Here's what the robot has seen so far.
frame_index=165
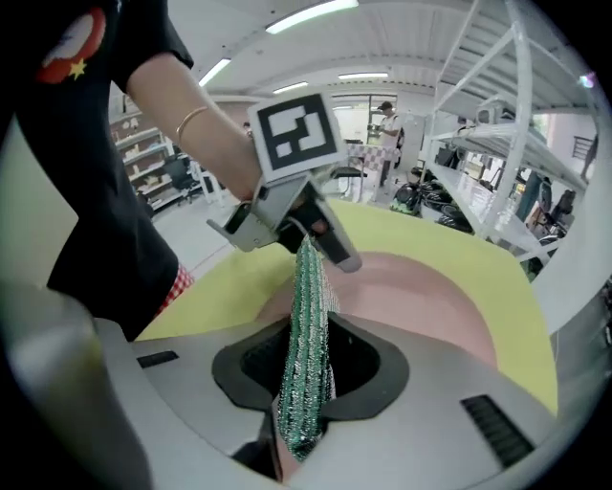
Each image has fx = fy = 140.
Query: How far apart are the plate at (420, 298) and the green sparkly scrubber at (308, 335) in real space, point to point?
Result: 16.0 cm.
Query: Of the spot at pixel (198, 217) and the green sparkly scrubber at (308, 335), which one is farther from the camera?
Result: The spot at pixel (198, 217).
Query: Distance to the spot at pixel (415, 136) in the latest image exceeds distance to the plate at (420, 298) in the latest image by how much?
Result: 298.5 cm.
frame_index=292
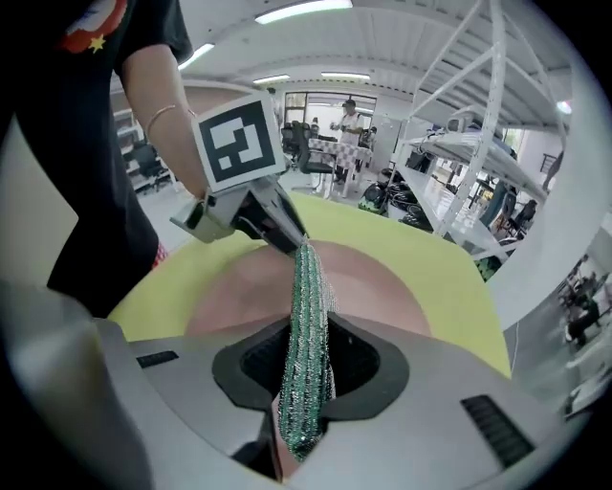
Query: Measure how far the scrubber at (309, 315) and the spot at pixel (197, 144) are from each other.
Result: 14.7 cm.
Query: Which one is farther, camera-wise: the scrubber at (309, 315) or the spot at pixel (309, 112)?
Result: The spot at pixel (309, 112).
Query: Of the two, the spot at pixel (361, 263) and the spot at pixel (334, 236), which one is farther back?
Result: The spot at pixel (334, 236).
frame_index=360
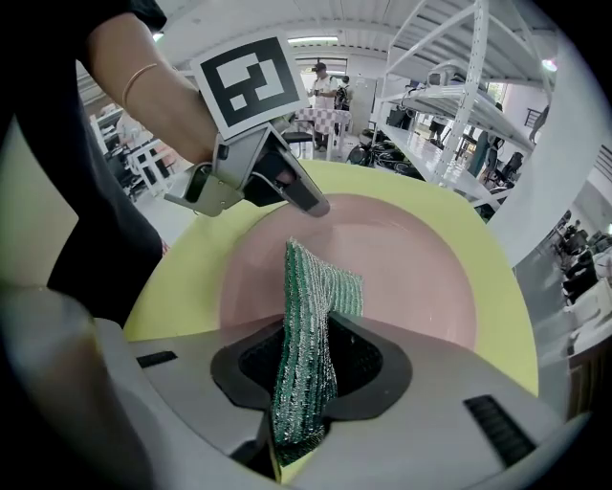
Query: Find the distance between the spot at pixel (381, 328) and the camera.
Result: 7.3 cm.
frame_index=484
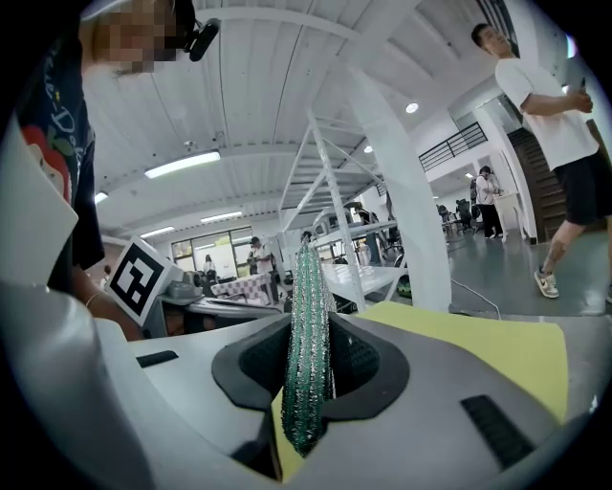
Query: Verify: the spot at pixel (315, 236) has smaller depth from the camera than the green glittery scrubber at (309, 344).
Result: Nope.
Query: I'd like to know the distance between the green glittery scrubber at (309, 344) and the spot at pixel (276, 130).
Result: 267.0 cm.
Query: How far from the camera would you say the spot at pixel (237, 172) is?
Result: 272.0 cm.
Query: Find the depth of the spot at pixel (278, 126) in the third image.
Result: 9.7 cm.
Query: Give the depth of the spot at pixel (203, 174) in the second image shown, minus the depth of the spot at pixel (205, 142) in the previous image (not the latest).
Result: 2.2 cm.
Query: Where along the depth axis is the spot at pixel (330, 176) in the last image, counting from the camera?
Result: 86.2 cm.
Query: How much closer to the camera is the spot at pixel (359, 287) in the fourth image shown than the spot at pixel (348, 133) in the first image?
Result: 350.8 cm.
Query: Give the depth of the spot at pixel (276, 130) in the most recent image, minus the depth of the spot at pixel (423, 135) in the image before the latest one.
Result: -124.8 cm.
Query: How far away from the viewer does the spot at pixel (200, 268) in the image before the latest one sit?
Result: 15.6 cm.
